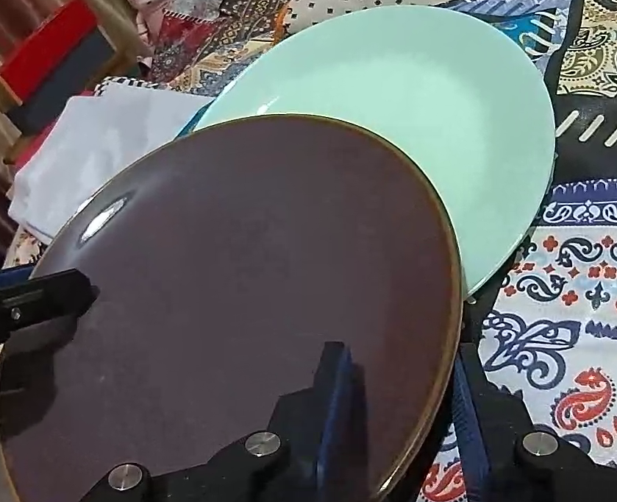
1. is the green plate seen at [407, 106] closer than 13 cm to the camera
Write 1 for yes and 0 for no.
0
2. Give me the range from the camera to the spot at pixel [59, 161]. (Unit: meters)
0.664 m
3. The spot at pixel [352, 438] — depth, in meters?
0.109 m
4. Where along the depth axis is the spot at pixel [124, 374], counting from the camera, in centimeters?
16.4 cm
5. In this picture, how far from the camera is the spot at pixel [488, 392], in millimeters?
89 mm
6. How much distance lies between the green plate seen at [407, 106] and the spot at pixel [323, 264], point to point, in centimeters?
9.7 cm
